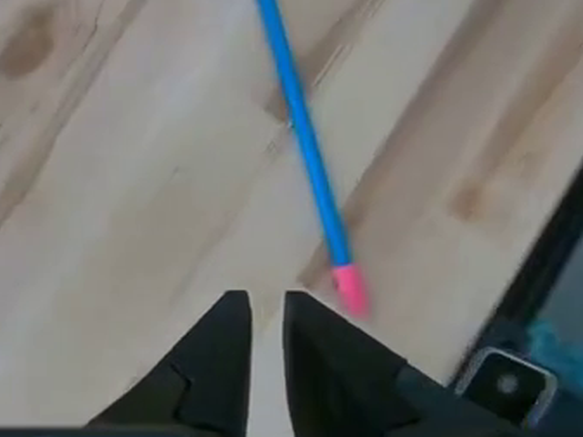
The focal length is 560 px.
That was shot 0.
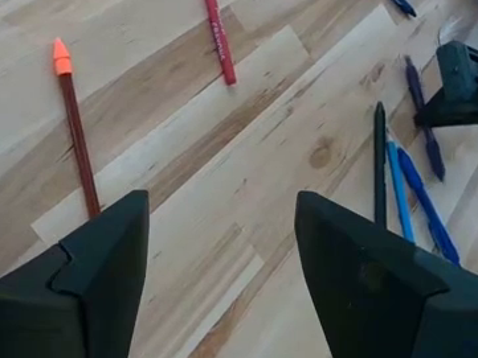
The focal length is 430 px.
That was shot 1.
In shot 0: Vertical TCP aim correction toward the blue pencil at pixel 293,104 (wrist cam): up
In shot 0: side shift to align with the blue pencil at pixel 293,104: 2 centimetres to the right
